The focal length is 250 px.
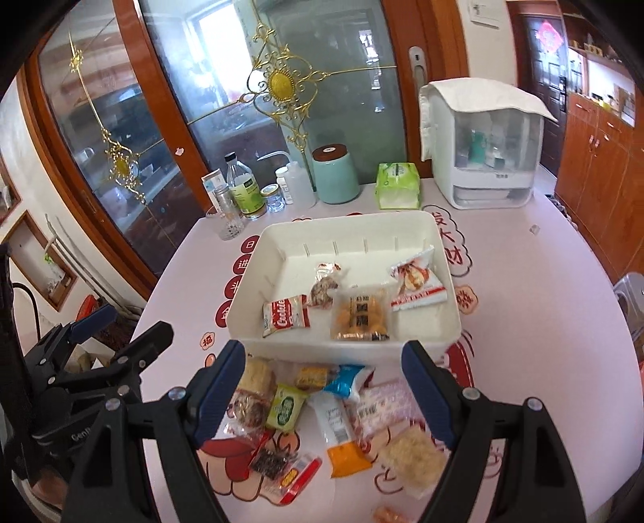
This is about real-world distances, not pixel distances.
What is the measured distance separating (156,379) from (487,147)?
848 millimetres

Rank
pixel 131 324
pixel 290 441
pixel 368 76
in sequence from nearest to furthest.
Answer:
pixel 290 441
pixel 368 76
pixel 131 324

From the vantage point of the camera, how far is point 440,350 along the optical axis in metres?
0.263

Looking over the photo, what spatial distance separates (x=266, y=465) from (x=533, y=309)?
479 mm

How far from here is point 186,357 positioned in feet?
1.350

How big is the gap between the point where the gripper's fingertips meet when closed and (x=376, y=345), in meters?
0.151

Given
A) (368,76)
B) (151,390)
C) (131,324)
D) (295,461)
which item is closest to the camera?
(295,461)

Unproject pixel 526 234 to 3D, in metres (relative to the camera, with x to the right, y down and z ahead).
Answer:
(0.456, -0.095, 0.406)

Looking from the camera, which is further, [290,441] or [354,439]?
[290,441]

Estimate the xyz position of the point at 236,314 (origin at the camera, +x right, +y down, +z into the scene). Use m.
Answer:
(-0.133, 0.058, 0.358)

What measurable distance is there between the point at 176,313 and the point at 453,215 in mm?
683

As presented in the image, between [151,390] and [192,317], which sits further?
[192,317]

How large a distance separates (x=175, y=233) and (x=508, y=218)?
1197mm

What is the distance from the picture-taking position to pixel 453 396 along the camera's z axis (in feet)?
0.233

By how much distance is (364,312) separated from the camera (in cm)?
34.0

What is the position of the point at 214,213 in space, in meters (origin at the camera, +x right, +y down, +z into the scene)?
(-0.296, -0.173, 0.609)

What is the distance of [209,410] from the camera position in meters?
0.070

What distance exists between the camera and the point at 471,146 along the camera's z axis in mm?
396

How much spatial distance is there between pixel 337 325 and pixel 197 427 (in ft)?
0.968

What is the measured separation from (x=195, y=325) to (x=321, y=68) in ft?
2.195

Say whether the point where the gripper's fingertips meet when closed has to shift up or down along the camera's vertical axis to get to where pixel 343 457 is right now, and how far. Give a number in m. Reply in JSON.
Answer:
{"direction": "down", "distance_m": 0.182}

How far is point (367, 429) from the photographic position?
0.824 feet

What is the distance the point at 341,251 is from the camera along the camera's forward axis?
486 millimetres

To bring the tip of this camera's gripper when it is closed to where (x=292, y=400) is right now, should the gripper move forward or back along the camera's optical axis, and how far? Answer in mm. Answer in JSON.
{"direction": "forward", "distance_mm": 172}

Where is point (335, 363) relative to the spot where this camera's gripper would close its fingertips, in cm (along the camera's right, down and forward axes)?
(1.6, 8.6, 20.4)

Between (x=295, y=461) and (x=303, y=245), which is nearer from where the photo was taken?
(x=295, y=461)

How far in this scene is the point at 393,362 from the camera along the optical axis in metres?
0.310
